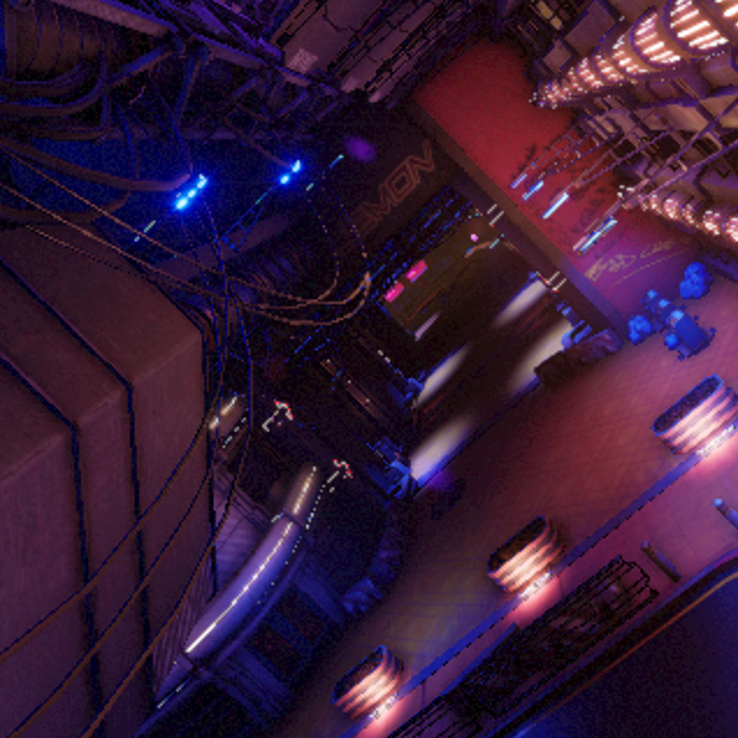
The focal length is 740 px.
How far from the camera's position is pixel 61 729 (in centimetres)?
883

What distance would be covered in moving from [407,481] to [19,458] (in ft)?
94.1

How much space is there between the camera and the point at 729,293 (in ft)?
80.7

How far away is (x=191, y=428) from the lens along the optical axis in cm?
1237

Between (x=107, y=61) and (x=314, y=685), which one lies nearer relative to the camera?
(x=107, y=61)

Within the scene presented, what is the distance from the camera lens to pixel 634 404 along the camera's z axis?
24.1m

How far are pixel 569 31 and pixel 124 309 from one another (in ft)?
37.9

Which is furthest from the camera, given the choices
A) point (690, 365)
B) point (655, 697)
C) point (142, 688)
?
point (690, 365)

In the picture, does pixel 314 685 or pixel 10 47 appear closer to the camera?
pixel 10 47

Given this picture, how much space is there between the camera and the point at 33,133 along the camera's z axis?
7.13m

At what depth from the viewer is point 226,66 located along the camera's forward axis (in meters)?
14.7

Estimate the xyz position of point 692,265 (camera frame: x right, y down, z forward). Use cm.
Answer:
(1204, -395, 2693)

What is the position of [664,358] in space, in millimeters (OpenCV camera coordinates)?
(10005, -485, 24856)

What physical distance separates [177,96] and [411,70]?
11832 millimetres

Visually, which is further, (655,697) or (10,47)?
(655,697)

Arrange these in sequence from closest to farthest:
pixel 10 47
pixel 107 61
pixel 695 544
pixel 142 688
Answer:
1. pixel 10 47
2. pixel 107 61
3. pixel 142 688
4. pixel 695 544

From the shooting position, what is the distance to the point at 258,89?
17037mm

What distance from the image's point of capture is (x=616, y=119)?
1918 centimetres

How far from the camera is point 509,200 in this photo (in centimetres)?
2731

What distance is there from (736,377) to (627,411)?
4.23 metres

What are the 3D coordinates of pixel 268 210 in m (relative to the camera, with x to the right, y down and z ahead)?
(-4.22, -6.85, 30.85)

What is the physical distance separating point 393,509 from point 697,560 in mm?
17438

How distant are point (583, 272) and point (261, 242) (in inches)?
485
